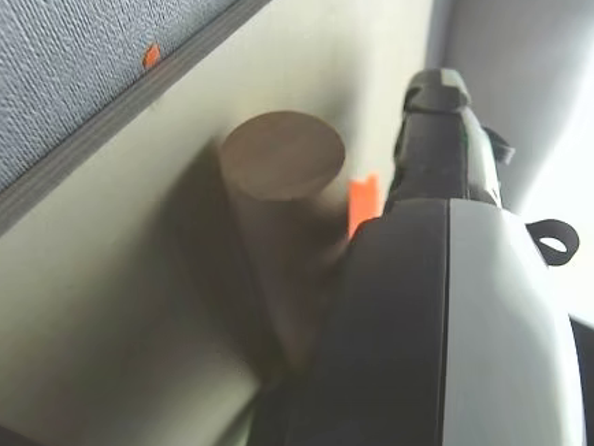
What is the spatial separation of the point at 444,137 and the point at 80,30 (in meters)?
0.070

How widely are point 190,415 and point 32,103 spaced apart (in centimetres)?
9.4

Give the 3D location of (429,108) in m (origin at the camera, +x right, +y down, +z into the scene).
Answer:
(0.032, -0.028, 0.106)

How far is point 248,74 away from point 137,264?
0.153 ft

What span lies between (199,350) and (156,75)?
72 millimetres

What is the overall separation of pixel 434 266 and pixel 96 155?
5.5 cm

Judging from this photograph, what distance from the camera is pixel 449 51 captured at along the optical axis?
31.9cm

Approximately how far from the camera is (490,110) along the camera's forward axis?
0.338m

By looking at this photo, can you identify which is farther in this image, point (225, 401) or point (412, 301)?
point (225, 401)

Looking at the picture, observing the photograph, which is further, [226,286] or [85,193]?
[226,286]

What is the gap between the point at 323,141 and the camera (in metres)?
0.090

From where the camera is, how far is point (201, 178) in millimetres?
99

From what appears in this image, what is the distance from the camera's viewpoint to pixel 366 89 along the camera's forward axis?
0.172m

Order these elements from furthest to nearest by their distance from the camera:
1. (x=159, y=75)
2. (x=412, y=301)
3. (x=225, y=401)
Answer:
(x=225, y=401) > (x=159, y=75) > (x=412, y=301)

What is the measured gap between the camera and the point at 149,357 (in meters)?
0.104

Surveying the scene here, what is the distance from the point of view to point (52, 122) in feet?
0.240

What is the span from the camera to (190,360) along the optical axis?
121 millimetres

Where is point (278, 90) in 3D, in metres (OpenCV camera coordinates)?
(-0.004, -0.033, 0.116)

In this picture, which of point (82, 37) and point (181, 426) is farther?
point (181, 426)

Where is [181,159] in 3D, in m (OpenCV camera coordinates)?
(-0.022, -0.012, 0.092)

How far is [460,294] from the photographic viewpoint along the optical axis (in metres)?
0.062

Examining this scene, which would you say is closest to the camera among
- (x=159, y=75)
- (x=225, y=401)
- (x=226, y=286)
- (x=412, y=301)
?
(x=412, y=301)

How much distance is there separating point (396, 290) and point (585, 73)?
30.7 cm
